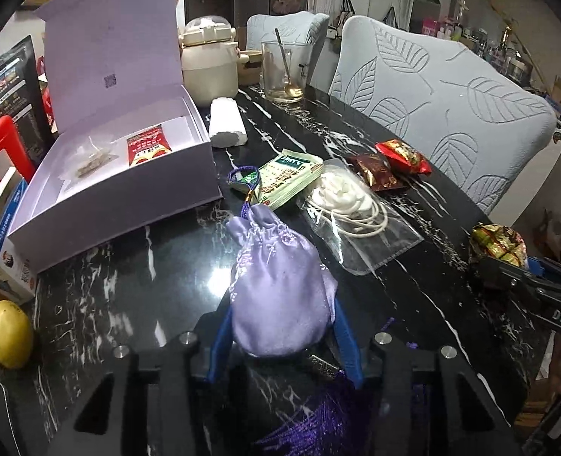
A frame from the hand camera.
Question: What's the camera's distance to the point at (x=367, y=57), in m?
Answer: 0.342 m

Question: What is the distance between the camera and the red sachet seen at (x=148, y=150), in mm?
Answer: 231 mm

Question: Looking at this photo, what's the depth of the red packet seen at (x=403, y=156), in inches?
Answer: 8.1 in

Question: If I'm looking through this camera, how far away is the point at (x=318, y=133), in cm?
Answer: 28.6 cm

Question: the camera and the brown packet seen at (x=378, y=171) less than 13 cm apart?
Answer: No

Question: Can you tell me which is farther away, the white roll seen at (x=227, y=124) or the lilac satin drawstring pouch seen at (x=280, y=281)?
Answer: The white roll

